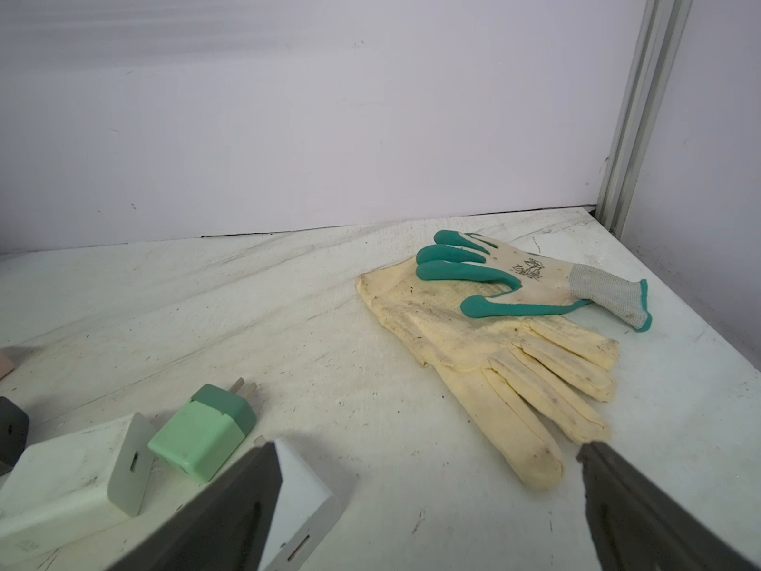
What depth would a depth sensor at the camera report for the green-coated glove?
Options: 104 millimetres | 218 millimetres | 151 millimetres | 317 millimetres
317 millimetres
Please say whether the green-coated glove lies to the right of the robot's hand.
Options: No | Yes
Yes
